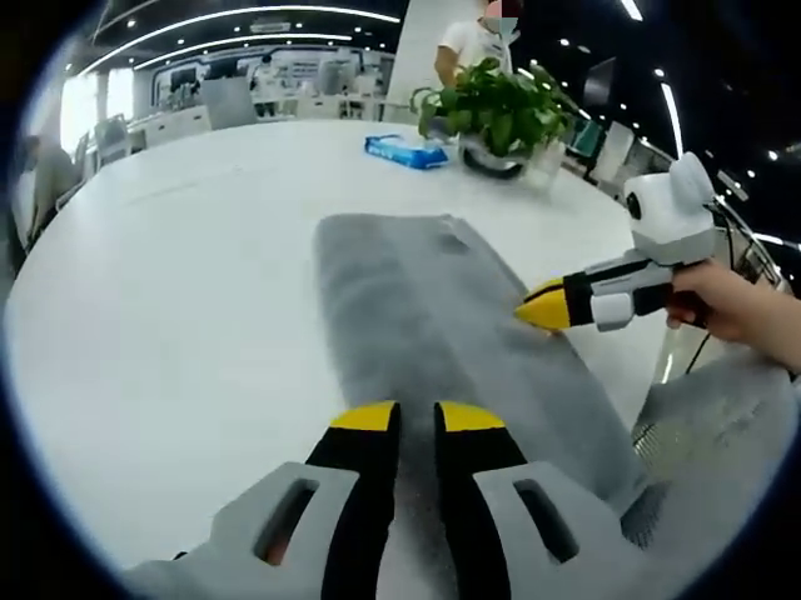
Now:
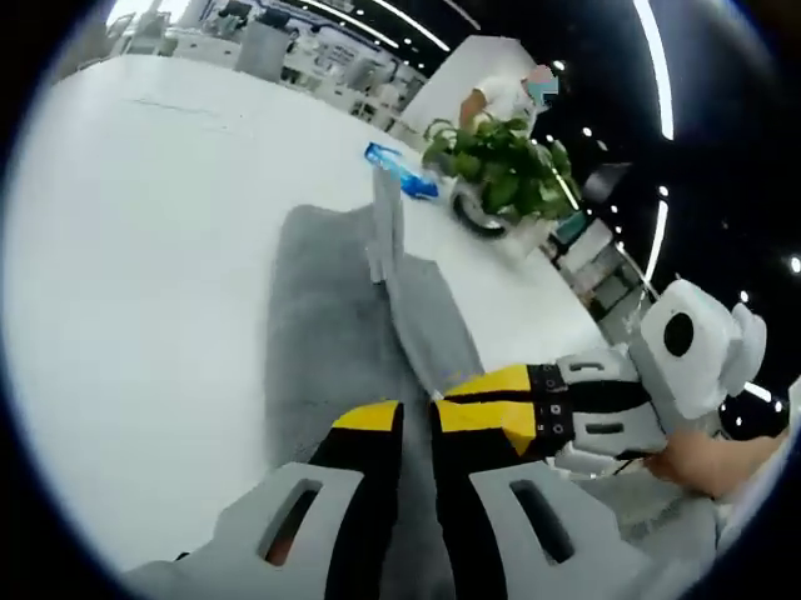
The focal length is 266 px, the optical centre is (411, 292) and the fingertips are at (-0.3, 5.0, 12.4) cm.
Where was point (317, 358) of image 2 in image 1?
[373, 331]
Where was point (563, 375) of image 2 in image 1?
[586, 273]
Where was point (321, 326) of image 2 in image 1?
[371, 305]
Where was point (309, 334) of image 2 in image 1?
[362, 314]
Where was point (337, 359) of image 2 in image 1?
[392, 329]
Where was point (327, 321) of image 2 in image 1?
[376, 299]
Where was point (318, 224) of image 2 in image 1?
[347, 225]
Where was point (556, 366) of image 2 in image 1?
[583, 271]
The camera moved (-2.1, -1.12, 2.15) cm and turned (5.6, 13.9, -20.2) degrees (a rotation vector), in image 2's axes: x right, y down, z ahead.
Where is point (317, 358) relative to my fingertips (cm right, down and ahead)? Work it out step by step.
Match in image 1: (373, 331)
Lens distortion: too large to triangulate
Depth ≈ 13.7 cm
Right of the camera ≈ -5.2 cm
Down from the camera ≈ 3.7 cm
Offset = (right, down, depth) − fingertips = (-5.2, 3.7, 13.7) − (-0.3, 5.0, 12.4) = (-4.9, -1.3, 1.3) cm
If I closed now, would that point be between the fingertips? maybe
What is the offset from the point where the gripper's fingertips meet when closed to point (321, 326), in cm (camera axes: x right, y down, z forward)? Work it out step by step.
Match in image 1: (371, 305)
Lens distortion: too large to triangulate
Depth ≈ 15.0 cm
Right of the camera ≈ -5.3 cm
Down from the camera ≈ 2.1 cm
Offset = (right, down, depth) − fingertips = (-5.3, 2.1, 15.0) − (-0.3, 5.0, 12.4) = (-5.0, -2.9, 2.6) cm
If I closed now, would that point be between the fingertips? no
